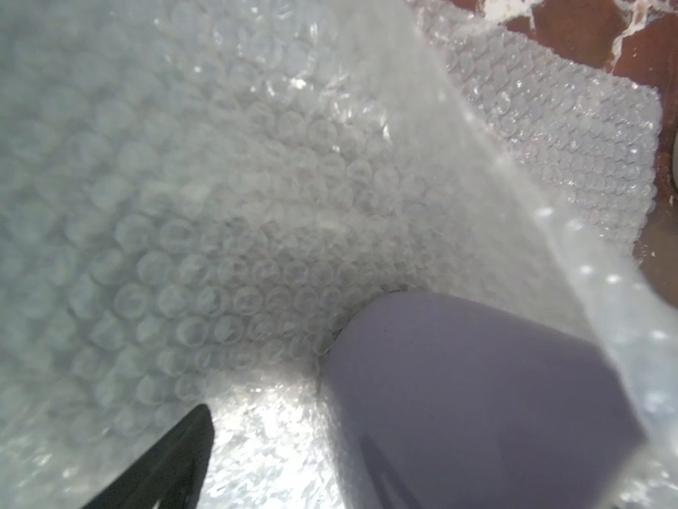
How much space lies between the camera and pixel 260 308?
10.8 cm

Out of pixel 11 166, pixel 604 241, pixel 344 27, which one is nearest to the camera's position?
pixel 11 166

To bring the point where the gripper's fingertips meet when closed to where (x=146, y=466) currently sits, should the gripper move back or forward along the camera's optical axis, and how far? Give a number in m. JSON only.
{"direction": "back", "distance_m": 0.027}

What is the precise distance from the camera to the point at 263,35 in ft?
0.313

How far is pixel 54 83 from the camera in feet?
0.260

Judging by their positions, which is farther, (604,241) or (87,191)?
(604,241)

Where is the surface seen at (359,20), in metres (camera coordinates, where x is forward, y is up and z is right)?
(0.106, 0.082, 0.008)

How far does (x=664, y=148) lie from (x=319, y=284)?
26.6 centimetres

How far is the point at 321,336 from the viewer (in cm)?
11.9

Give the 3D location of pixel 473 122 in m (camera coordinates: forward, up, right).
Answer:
(0.133, 0.058, 0.063)

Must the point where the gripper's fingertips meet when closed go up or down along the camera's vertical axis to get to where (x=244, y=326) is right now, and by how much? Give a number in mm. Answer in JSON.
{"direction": "up", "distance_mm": 25}

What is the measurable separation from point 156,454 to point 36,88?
96mm

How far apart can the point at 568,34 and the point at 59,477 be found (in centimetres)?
28.0

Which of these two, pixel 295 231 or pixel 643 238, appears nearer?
pixel 295 231

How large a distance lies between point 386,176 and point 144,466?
0.376 feet

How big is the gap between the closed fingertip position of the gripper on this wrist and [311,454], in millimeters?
45

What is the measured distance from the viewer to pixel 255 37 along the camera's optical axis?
0.095 m

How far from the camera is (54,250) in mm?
84

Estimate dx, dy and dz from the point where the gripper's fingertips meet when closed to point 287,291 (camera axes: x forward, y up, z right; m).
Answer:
(0.015, 0.037, -0.022)

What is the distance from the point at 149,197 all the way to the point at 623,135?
0.260 meters

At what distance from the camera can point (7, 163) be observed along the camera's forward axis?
7.8 cm

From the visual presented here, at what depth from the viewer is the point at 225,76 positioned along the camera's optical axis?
0.306ft

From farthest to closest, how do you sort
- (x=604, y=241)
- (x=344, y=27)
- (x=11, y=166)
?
(x=604, y=241) > (x=344, y=27) > (x=11, y=166)

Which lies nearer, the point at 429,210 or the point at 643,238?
the point at 429,210

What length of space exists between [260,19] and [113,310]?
100 millimetres

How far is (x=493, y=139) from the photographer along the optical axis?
5.44 inches

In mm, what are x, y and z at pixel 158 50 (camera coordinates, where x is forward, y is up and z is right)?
(86, 57, -54)
